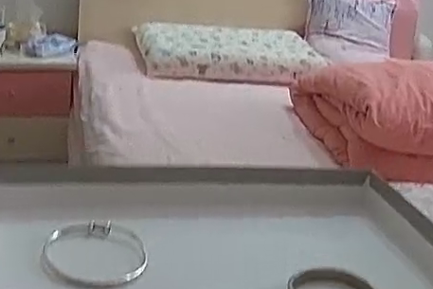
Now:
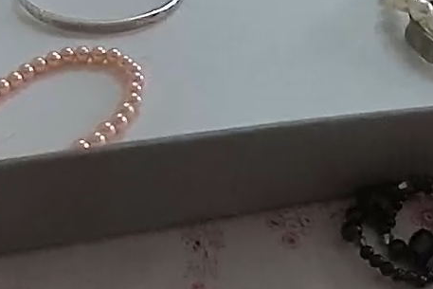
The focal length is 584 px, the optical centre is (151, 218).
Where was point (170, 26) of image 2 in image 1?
[137, 284]
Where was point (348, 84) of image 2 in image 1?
out of view
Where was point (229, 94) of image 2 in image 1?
out of view
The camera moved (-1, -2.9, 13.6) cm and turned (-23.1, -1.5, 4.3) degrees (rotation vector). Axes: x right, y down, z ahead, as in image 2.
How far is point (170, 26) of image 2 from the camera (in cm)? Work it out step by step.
Match in image 1: (137, 284)
Lens distortion: too large to triangulate
Estimated depth ≈ 21.2 cm
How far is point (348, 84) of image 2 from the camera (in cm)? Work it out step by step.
Match in image 1: out of view, so can't triangulate
Estimated depth ≈ 19.2 cm
